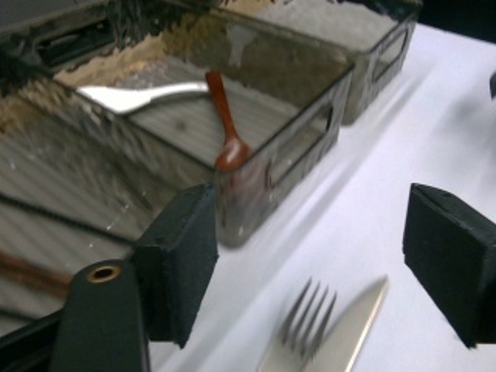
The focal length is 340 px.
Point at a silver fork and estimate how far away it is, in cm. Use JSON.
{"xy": [295, 344], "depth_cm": 19.0}
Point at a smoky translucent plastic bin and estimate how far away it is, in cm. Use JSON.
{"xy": [127, 44], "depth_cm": 36.5}
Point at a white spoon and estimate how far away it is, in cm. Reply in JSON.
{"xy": [121, 99], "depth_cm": 31.8}
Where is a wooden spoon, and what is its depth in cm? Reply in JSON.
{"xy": [234, 152], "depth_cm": 26.5}
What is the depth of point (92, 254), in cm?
22.0
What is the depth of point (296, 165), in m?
0.25
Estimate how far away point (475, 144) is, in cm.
31.6
